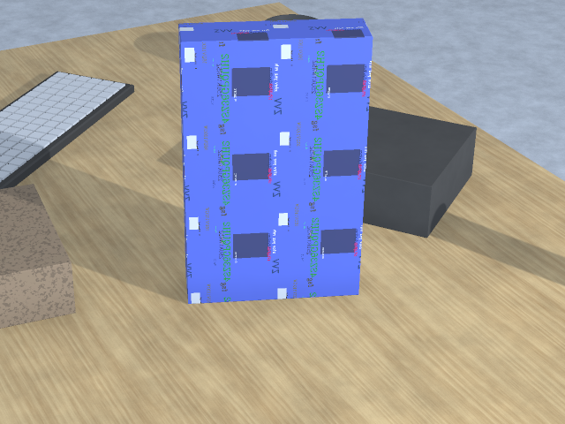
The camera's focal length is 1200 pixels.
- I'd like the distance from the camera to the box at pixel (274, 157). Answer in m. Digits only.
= 1.20
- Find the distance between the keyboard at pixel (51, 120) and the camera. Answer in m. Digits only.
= 1.63
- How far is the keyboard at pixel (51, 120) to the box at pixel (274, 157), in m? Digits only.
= 0.53
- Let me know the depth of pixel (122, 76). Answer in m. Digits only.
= 1.81
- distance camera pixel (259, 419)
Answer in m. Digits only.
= 1.11
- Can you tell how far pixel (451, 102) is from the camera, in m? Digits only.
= 3.65
